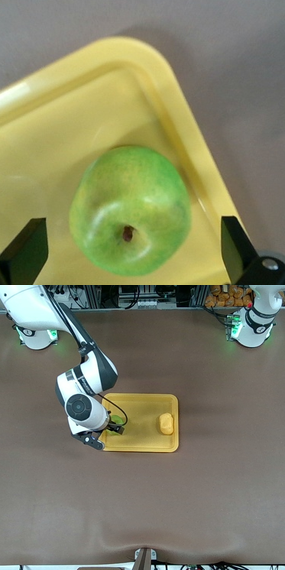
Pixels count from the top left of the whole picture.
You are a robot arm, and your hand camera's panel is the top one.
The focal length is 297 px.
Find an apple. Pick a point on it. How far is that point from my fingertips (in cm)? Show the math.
Where the fingertips would meet: pixel (134, 222), depth ≈ 16.4 cm
Apple: pixel (131, 209), depth ≈ 17.4 cm
Ahead = object depth − fingertip depth = 17.4 − 16.4 = 1.0 cm
Right of the fingertips ≈ -0.3 cm
Down from the fingertips ≈ -0.4 cm
Distance = √(ahead² + right² + down²) = √(1.0² + (-0.3)² + (-0.4)²) = 1.1 cm
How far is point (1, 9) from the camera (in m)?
0.197
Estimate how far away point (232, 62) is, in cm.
21.6
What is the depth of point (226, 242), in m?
0.136
